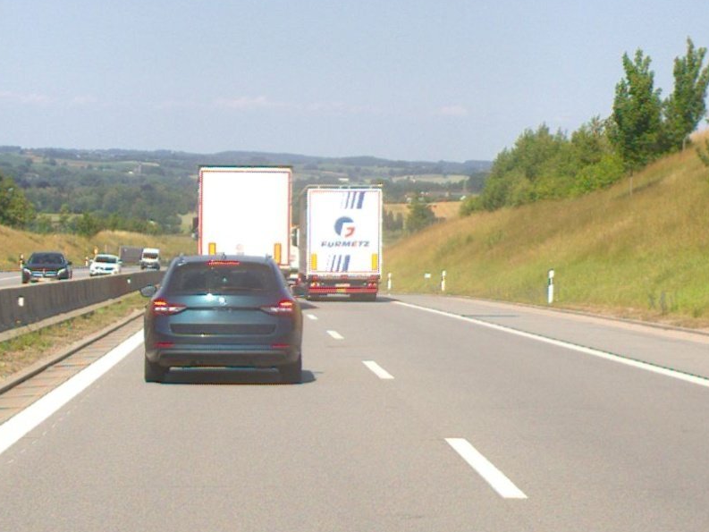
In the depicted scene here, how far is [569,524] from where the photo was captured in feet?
55.9

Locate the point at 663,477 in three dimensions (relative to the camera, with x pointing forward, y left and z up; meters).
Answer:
(20.34, -2.05, -1.40)

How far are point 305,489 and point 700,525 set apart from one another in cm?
305

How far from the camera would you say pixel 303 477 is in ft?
65.6

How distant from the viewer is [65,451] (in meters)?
22.9

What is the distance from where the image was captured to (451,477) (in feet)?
66.0

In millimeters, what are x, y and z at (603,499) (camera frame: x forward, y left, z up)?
(18747, -1524, -1419)

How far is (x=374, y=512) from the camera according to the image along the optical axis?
57.8 ft

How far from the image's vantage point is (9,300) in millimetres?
42865

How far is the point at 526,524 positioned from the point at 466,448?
6.34 metres

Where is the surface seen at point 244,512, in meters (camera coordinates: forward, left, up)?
(17.49, 0.63, -1.40)

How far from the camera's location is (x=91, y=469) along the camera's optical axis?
68.0 ft

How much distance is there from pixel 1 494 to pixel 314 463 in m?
3.37

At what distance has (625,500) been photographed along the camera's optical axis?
18713 mm

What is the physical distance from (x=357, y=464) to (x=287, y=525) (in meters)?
4.76

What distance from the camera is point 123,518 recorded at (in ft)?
56.0
